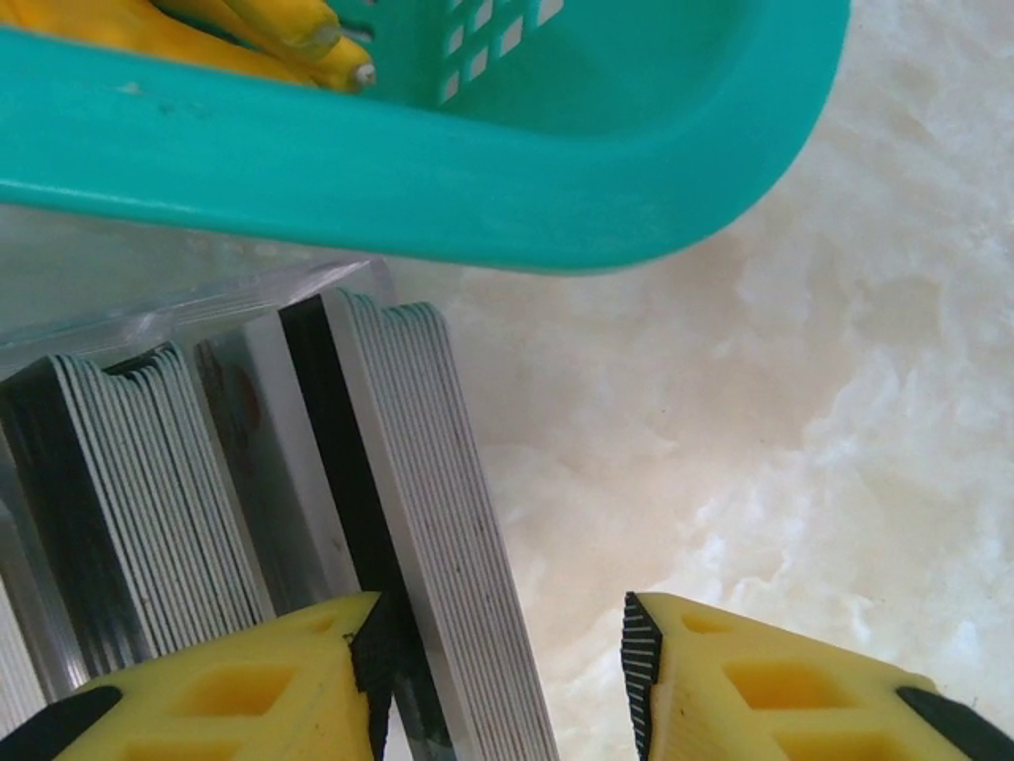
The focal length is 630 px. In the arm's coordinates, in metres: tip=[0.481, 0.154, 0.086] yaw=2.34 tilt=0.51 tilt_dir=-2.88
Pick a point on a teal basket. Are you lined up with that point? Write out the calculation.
Teal basket: pixel (713, 87)
Where the gripper would land: (511, 623)
Error right in the image ≈ 0.013 m
Error up in the image ≈ 0.067 m
Image right, in the arm's axes = (cos(yaw), sin(yaw)) = (cos(2.34), sin(2.34)) = (-0.696, 0.718)
Image up, in the arm's axes = (-sin(yaw), cos(yaw)) = (-0.718, -0.696)
Move = error right * image right + error up * image up = 0.013 * (-0.696, 0.718) + 0.067 * (-0.718, -0.696) = (-0.057, -0.037) m
Goal = tip + move = (0.481, 0.154) + (-0.057, -0.037) = (0.424, 0.117) m
Length of the move = sqrt((-0.057)^2 + (-0.037)^2) = 0.068 m
Lined up (within 0.02 m)? 0.068 >= 0.02, so no
